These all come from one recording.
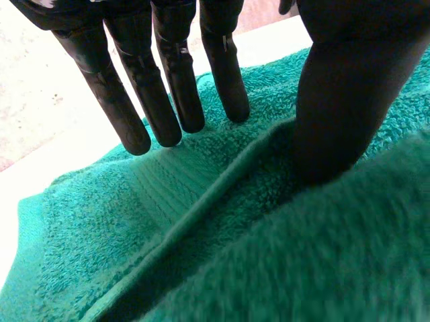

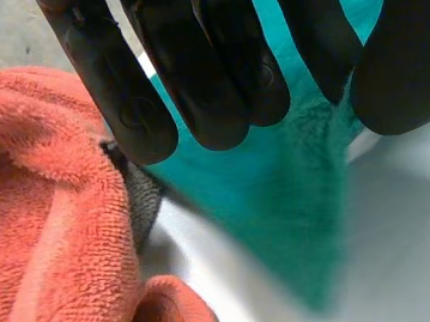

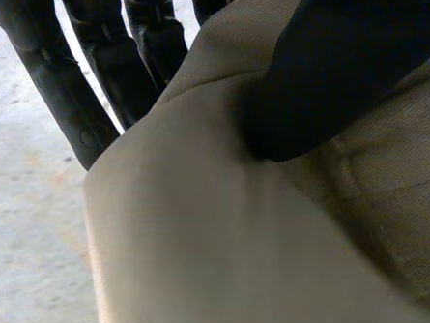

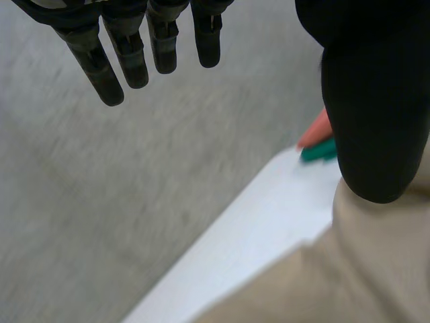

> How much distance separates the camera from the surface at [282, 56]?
~46.3 in
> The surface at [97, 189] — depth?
~25.3 in
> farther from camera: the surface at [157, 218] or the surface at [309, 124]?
The surface at [309, 124]
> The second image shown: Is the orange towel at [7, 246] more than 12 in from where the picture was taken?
No
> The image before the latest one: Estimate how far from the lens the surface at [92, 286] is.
~19.6 in
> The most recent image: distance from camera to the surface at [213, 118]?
~34.8 in
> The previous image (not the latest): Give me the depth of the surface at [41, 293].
~19.6 in
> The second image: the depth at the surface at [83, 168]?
~7.4 in
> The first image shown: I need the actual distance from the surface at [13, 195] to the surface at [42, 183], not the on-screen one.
~2.0 in
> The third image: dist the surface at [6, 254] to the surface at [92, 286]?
~5.6 in
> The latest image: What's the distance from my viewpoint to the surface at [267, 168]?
~35.5 in
